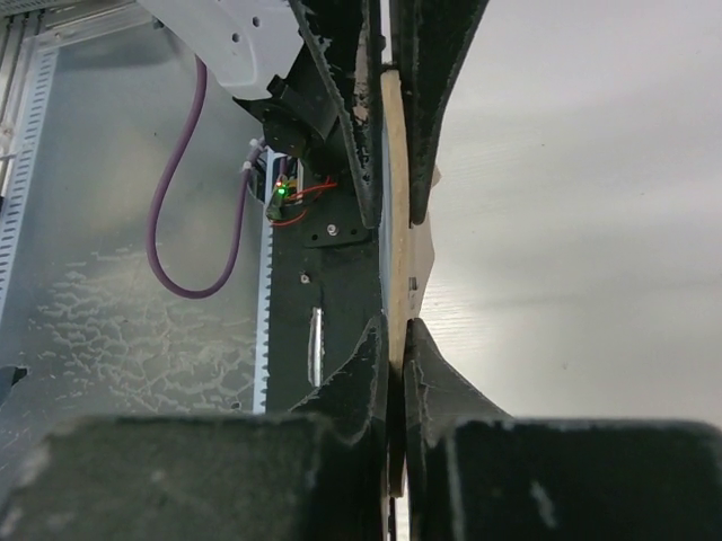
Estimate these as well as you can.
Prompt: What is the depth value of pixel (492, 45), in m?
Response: 0.476 m

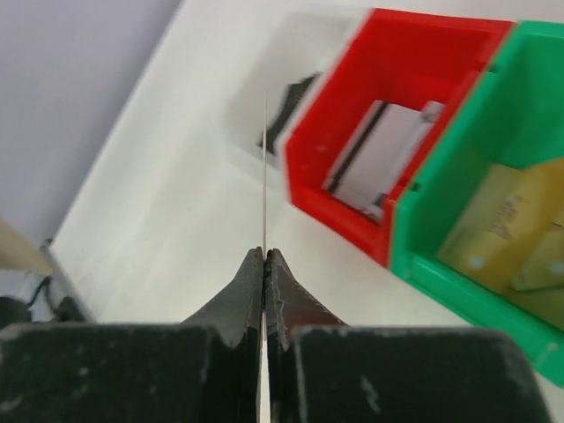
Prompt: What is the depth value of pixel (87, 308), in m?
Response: 0.581 m

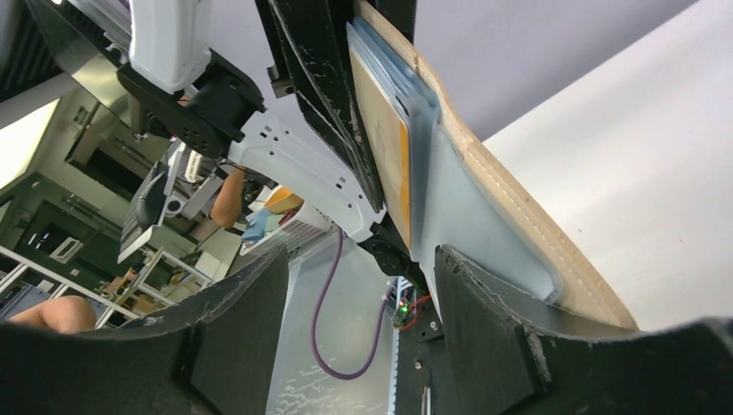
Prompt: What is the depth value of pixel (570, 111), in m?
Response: 0.567 m

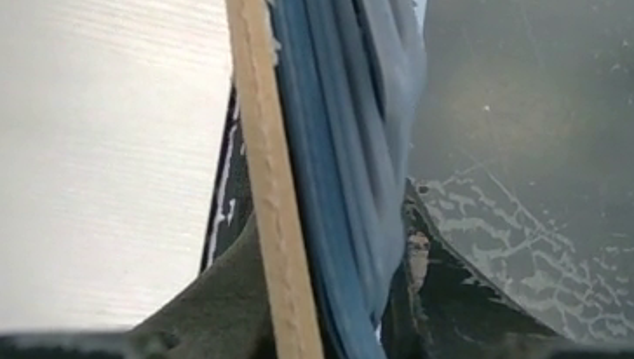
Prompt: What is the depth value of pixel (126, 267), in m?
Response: 0.444 m

